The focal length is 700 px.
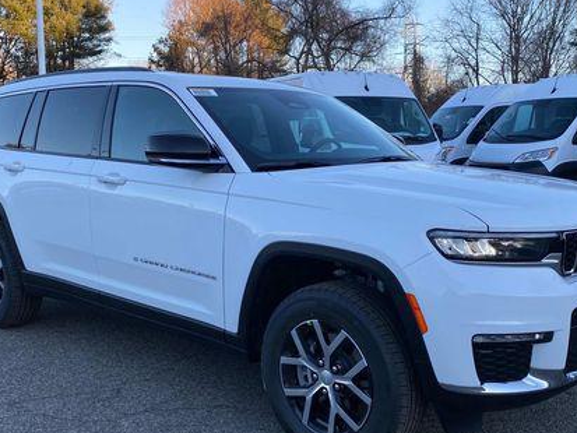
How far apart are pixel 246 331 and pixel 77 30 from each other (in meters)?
42.3

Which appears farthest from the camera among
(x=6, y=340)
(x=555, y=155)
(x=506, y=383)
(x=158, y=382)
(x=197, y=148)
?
(x=555, y=155)

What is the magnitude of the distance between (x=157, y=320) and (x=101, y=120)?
1.37m

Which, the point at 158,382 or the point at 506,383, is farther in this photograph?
the point at 158,382

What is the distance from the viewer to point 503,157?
455 inches

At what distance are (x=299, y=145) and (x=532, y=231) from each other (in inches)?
60.7

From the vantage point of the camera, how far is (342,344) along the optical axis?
3.13 meters

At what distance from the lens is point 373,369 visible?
9.70ft

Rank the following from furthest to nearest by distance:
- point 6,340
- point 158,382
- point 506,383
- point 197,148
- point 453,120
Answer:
point 453,120 → point 6,340 → point 158,382 → point 197,148 → point 506,383

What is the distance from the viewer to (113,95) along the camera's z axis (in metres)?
4.44

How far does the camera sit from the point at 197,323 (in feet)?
12.3

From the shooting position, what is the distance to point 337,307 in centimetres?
305

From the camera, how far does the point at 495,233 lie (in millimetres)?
2758

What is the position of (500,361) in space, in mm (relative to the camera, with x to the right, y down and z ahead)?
(856, 583, 2774)

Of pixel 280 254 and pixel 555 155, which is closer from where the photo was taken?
pixel 280 254

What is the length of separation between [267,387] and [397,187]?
3.83 ft

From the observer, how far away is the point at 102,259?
4302 mm

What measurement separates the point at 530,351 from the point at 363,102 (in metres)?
9.33

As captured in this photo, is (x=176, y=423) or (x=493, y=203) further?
(x=176, y=423)

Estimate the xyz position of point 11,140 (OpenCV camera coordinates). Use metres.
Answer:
(-2.07, -0.57, 5.26)

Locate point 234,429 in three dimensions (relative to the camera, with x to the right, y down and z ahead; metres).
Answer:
(-0.29, 1.13, 3.66)

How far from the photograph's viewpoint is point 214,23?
41151 millimetres

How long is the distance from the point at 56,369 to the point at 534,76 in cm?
4007
